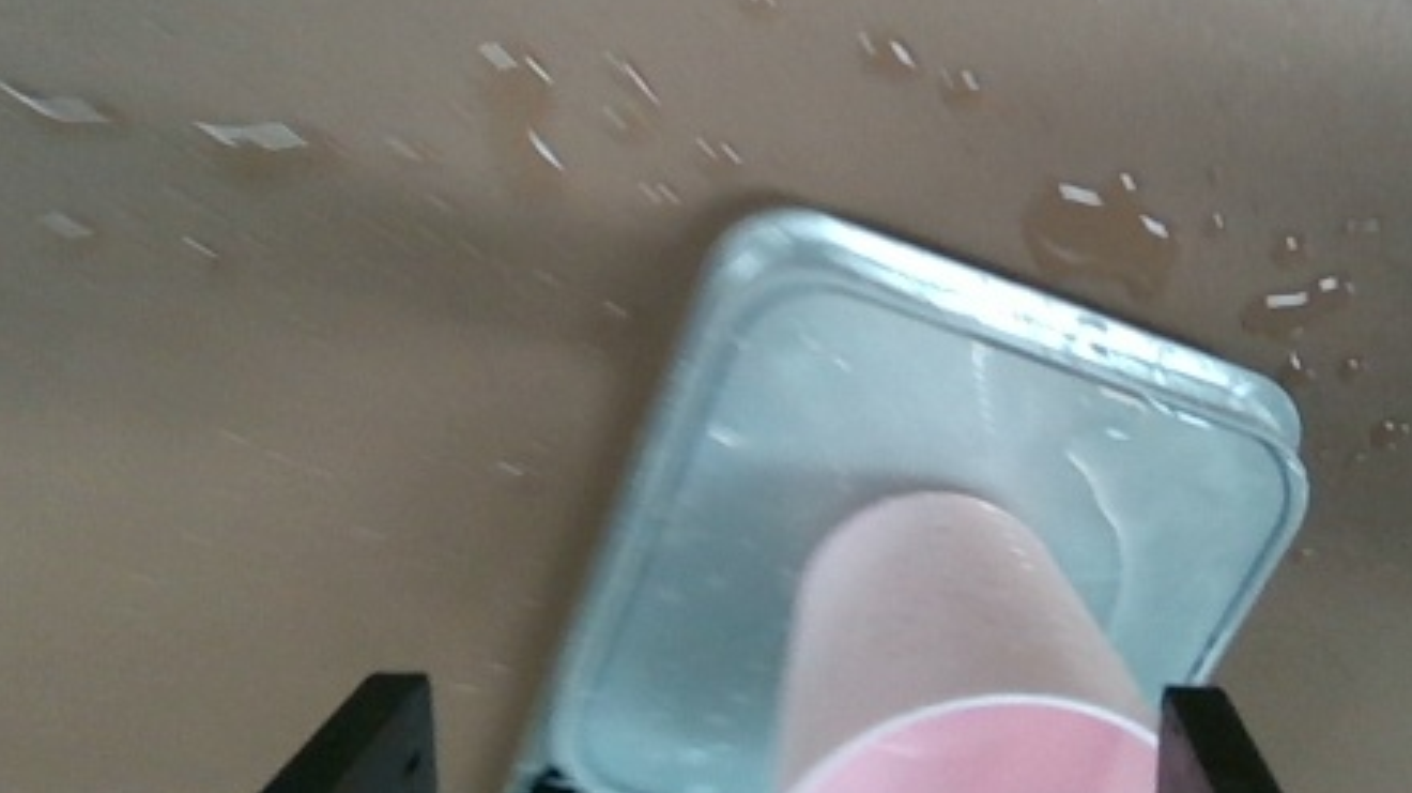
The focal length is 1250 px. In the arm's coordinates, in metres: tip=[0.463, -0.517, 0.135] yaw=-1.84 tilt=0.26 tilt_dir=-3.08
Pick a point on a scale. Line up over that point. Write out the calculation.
Scale: pixel (774, 467)
Where the gripper would land: (782, 414)
Error right in the picture ~ -0.002 m
Error up in the picture ~ -0.012 m
Picture right, in the arm's axes = (cos(yaw), sin(yaw)) = (cos(-1.84), sin(-1.84)) = (-0.266, -0.964)
Picture up, in the arm's axes = (-sin(yaw), cos(yaw)) = (0.964, -0.266)
Move = error right * picture right + error up * picture up = -0.002 * (-0.266, -0.964) + (-0.012) * (0.964, -0.266) = (-0.011, 0.005) m
Target = tip + move = (0.463, -0.517) + (-0.011, 0.005) = (0.452, -0.512) m
Length of the move = sqrt((-0.011)**2 + 0.005**2) = 0.012 m
Lined up before the move (within 0.02 m)? 0.012 < 0.02, so yes
